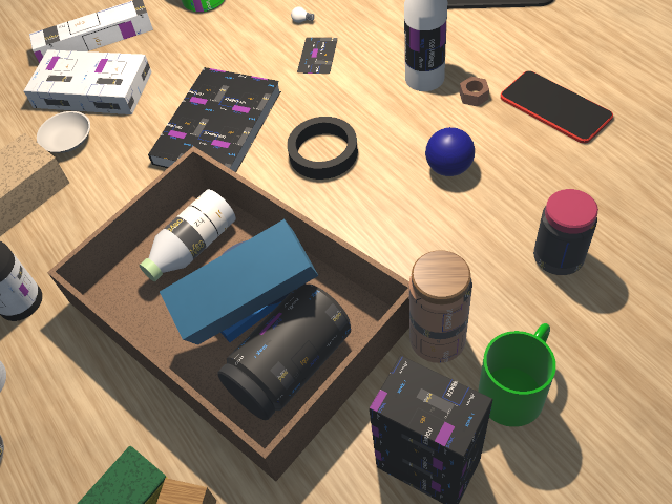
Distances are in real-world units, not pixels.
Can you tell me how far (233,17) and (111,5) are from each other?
0.241 m

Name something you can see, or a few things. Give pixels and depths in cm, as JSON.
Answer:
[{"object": "ball", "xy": [449, 151], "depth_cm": 99.7}, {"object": "box", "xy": [93, 29], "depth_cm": 125.2}, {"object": "bottle", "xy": [188, 234], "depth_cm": 96.2}, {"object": "block", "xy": [238, 284], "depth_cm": 82.5}]

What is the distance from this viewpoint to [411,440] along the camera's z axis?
696 millimetres

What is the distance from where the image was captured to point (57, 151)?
43.98 inches

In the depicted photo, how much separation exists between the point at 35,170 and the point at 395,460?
2.144 feet

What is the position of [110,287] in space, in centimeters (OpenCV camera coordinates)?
(-30.3, 4.7, 98.8)

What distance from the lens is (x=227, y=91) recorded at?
1.154 meters

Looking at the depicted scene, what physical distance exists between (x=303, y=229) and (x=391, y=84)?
13.35 inches

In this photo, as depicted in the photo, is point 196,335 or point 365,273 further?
point 365,273

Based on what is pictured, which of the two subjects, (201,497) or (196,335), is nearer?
(201,497)

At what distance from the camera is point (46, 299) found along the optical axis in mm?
989

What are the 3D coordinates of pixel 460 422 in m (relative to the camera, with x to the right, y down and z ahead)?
(0.111, 0.153, 0.675)

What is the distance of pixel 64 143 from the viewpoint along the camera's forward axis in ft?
3.774

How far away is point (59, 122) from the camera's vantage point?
3.829 feet

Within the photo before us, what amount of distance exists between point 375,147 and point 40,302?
51.7 cm

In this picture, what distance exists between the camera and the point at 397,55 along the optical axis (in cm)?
120.0

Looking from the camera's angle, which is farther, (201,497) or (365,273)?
(365,273)

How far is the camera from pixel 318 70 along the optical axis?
1195mm
